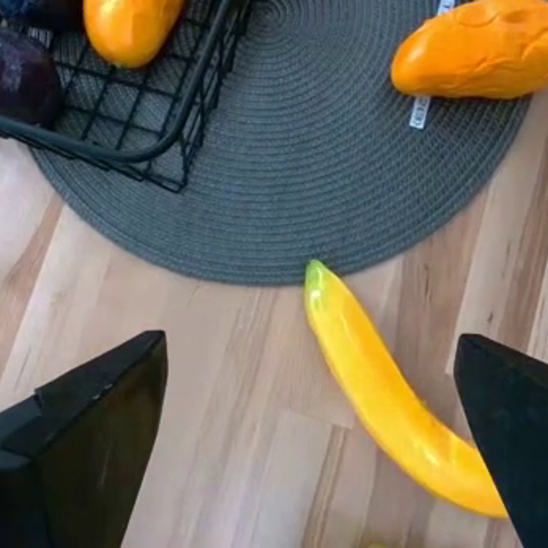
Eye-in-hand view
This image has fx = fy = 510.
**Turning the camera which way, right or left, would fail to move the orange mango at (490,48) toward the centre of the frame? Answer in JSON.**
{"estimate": "left"}

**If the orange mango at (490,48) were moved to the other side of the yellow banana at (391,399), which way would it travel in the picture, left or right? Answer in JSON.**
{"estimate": "left"}

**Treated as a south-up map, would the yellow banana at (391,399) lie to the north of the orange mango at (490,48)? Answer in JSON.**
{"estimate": "yes"}

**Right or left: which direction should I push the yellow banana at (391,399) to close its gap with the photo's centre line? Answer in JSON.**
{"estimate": "left"}

